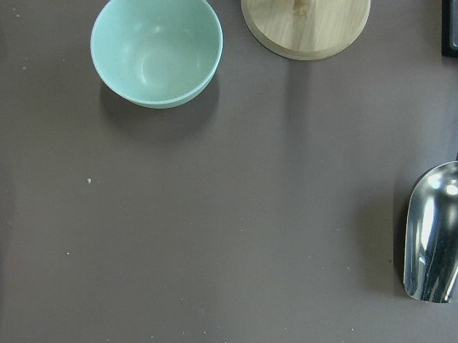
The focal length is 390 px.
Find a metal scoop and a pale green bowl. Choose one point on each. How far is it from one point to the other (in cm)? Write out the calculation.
Metal scoop: at (456, 207), depth ≈ 40.5 cm
Pale green bowl: at (156, 48), depth ≈ 44.5 cm
Difference across the image ≈ 36.4 cm
Depth difference = 44.5 − 40.5 = 4.0 cm
Distance = √(difference across the image² + depth difference²) = √(36.4² + 4.0²) = 36.6 cm
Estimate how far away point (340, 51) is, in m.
0.455
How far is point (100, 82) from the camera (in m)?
0.454
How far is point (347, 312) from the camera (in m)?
0.416
